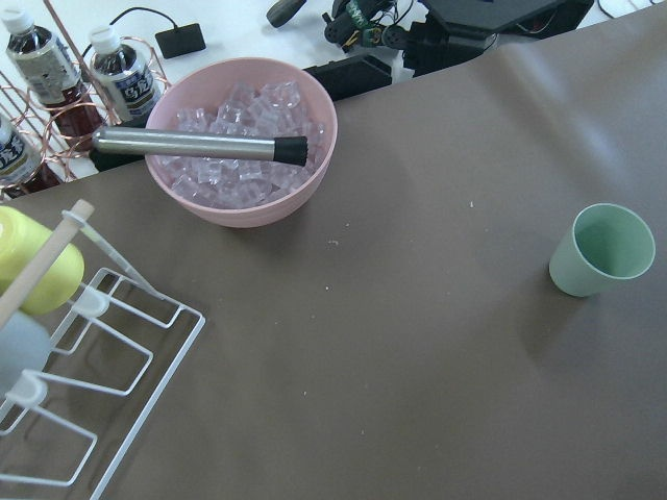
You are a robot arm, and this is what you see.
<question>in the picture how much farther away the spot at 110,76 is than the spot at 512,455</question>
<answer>approx. 8.5 centimetres</answer>
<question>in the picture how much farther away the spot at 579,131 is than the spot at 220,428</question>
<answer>approx. 15.2 centimetres</answer>
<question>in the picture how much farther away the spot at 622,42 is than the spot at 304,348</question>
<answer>approx. 18.6 centimetres</answer>
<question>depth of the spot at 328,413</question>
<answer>approx. 46.7 centimetres</answer>
